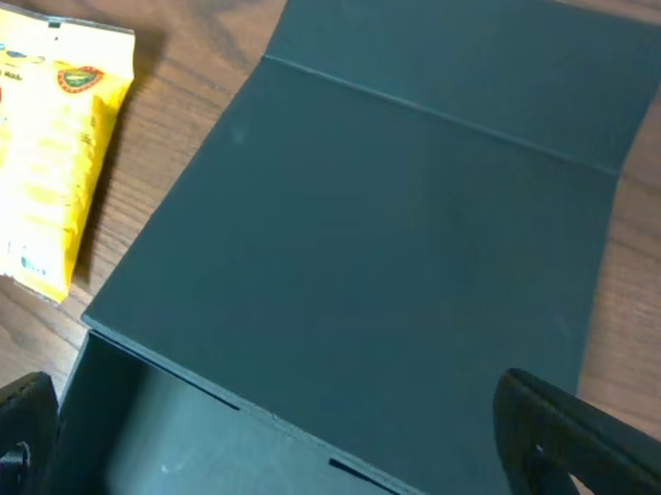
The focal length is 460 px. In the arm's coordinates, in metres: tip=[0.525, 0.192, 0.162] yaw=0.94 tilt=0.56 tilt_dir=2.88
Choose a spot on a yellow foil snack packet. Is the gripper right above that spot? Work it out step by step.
Yellow foil snack packet: at (54, 74)
Where the gripper would land: (320, 343)
Error right in the picture ≈ -0.167 m
Error up in the picture ≈ 0.151 m
Picture right, in the arm's axes = (cos(yaw), sin(yaw)) = (cos(0.94), sin(0.94)) = (0.590, 0.808)
Picture up, in the arm's axes = (-sin(yaw), cos(yaw)) = (-0.808, 0.590)
Move = error right × picture right + error up × picture up = -0.167 × (0.590, 0.808) + 0.151 × (-0.808, 0.590) = (-0.221, -0.046) m
Goal = tip + move = (0.525, 0.192) + (-0.221, -0.046) = (0.304, 0.146) m
Distance to move = √((-0.221)² + (-0.046)²) = 0.226 m
Lined up (within 0.02 m)? 0.226 ≥ 0.02, so no
